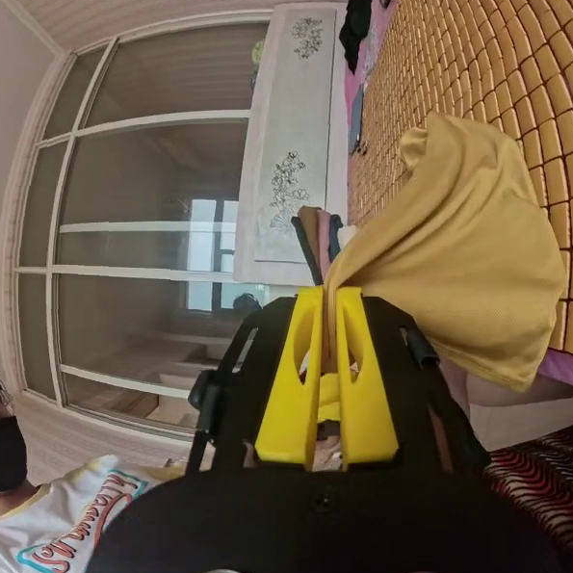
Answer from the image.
Operator: Depth reading at the surface at column 326, row 164 in meters? Return JSON.
Robot: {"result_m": 1.08}
Operator: How much larger is the depth of the surface at column 135, row 403 than that of the surface at column 224, row 169 in meters? Return JSON.
Robot: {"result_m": 0.61}
Operator: Estimate the distance between the camera and the surface at column 176, row 265. Measure in meters. Return JSON.
Robot: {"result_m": 1.29}
Operator: How far does the surface at column 135, row 404 lie from the point of view of this shot in meters? Return JSON.
Robot: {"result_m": 1.94}
Operator: Determine the additional camera distance of the surface at column 91, row 202 over the surface at column 567, row 299. Measure in meters. Return JSON.
Robot: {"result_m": 1.26}
